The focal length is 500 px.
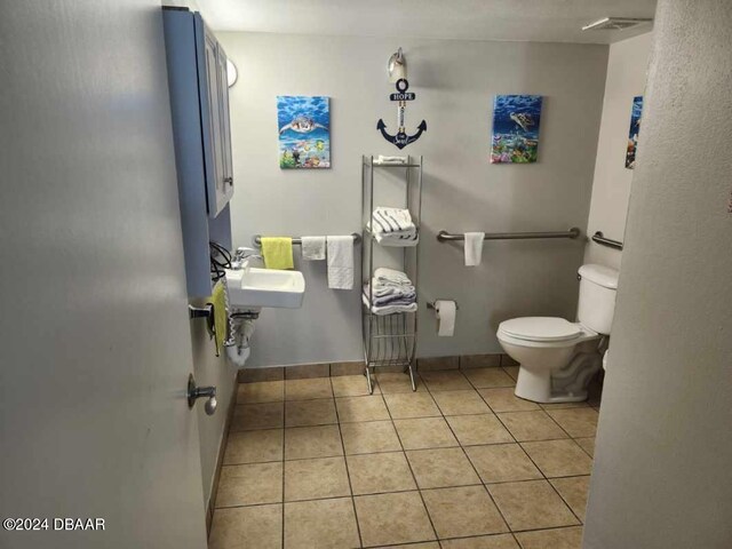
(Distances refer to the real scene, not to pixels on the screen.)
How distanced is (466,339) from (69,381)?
119 inches

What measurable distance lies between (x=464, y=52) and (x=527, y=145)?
2.23ft

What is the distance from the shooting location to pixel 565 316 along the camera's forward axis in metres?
3.46

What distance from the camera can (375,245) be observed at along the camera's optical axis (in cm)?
314

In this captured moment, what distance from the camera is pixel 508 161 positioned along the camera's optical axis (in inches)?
123

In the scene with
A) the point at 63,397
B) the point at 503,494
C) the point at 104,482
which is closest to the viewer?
the point at 63,397

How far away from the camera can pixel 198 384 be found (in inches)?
76.0

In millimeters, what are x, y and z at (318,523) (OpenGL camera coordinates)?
(-193, -1009, -2045)

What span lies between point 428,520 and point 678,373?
1.35m

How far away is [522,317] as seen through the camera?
11.1 ft

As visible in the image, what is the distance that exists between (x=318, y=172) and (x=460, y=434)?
1.68 m

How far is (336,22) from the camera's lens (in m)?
2.52

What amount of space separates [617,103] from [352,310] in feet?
6.66

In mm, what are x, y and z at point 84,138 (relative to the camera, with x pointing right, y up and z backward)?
(-348, 167, -622)

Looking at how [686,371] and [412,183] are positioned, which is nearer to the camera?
[686,371]

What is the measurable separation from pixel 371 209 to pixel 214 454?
5.04 ft

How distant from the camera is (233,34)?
2707 millimetres

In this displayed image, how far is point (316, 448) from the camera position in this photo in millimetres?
2549

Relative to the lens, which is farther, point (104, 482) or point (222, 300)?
point (222, 300)

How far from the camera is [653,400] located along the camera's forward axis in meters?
1.13

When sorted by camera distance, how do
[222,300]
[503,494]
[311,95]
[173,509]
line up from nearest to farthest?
[173,509] → [222,300] → [503,494] → [311,95]

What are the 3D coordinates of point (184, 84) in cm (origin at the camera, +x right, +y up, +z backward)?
(-48, 51, -134)

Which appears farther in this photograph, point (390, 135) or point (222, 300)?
point (390, 135)
